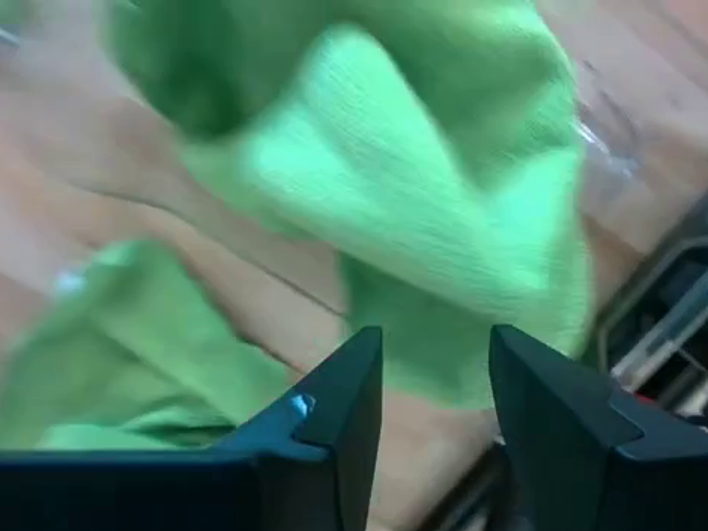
- jaw tip to the lime green microfiber towel @ (131, 375) distance: 0.239 m
